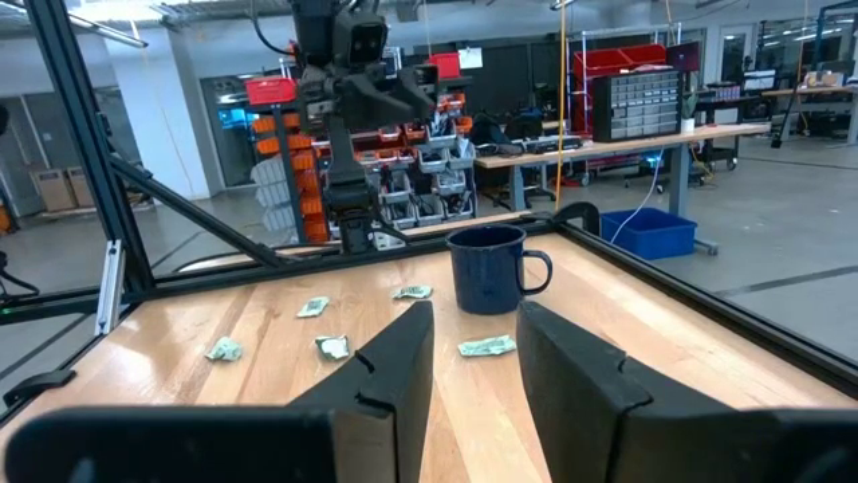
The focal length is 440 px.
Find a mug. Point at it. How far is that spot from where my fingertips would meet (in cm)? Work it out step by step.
Where the fingertips would meet: pixel (472, 317), depth ≈ 10.9 cm
Mug: pixel (489, 269), depth ≈ 50.3 cm
Ahead = object depth − fingertip depth = 50.3 − 10.9 = 39.4 cm
Right of the fingertips ≈ 5.8 cm
Down from the fingertips ≈ 1.0 cm
Total distance = √(ahead² + right² + down²) = √(39.4² + 5.8² + 1.0²) = 39.8 cm
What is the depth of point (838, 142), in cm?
523.9
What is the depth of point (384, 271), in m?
0.710
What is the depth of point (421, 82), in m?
0.529
